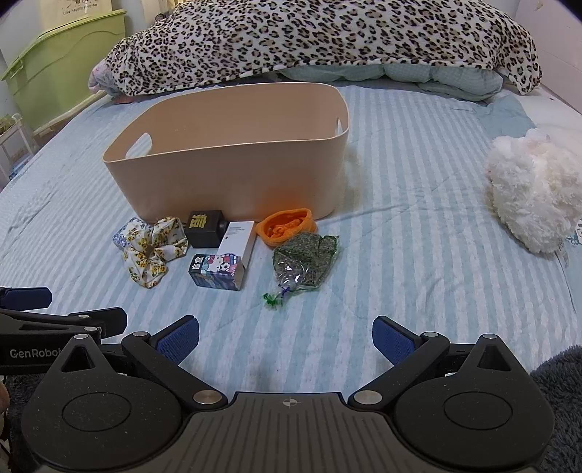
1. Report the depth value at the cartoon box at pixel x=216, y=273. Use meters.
0.251 m
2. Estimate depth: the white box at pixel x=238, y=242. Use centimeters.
28.5 cm
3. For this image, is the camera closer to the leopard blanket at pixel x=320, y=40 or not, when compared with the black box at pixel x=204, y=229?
No
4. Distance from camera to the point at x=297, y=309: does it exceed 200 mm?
Yes
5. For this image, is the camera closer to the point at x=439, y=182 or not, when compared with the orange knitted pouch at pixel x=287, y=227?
No
